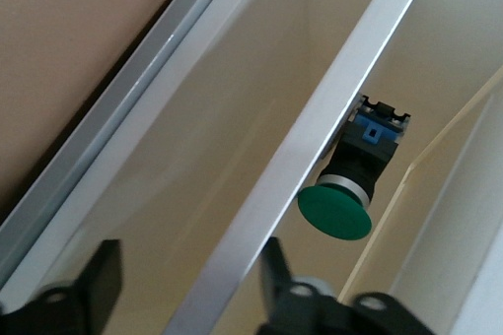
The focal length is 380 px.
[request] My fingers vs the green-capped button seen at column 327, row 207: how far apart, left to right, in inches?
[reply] 2.9 inches right
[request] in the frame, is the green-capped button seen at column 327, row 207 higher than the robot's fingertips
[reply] Yep
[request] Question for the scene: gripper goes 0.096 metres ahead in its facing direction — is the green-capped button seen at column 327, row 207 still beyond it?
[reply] Nope
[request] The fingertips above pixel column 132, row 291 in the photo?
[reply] Yep
